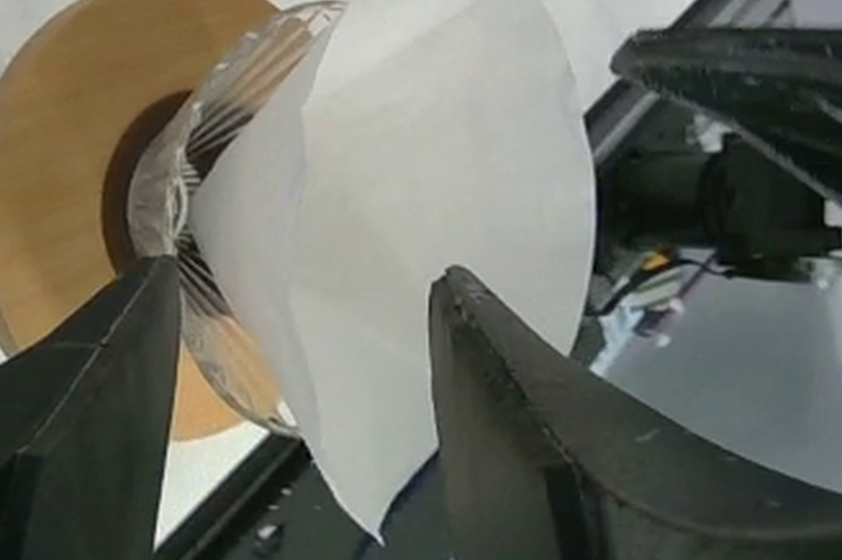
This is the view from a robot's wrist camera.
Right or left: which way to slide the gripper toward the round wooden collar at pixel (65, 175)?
left
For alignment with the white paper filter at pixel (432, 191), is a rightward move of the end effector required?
yes
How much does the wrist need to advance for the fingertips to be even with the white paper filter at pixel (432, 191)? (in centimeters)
3.9
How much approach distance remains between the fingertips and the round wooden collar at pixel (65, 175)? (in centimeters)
6.5
